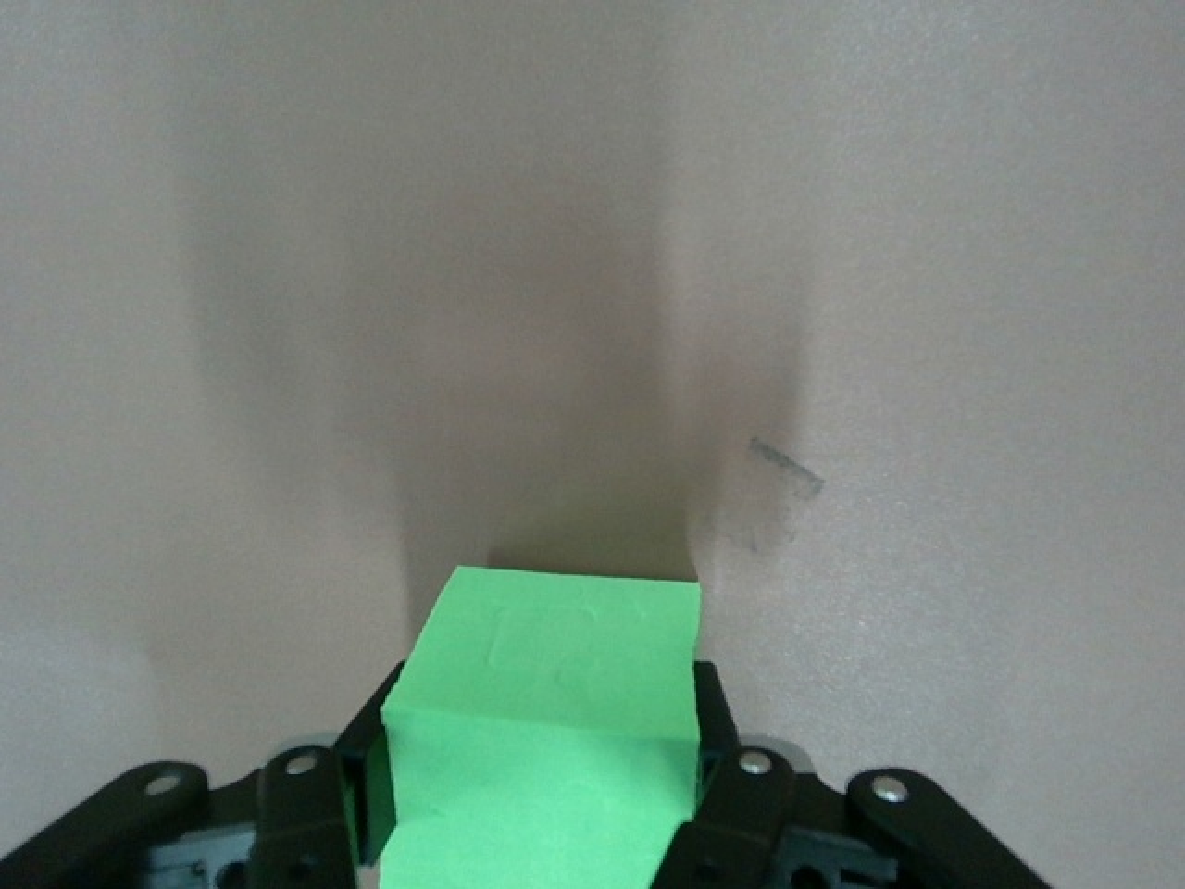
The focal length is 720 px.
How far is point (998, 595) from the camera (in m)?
0.168
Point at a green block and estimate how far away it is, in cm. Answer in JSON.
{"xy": [541, 723], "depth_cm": 12.1}
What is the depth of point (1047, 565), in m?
0.164
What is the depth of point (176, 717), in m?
0.211
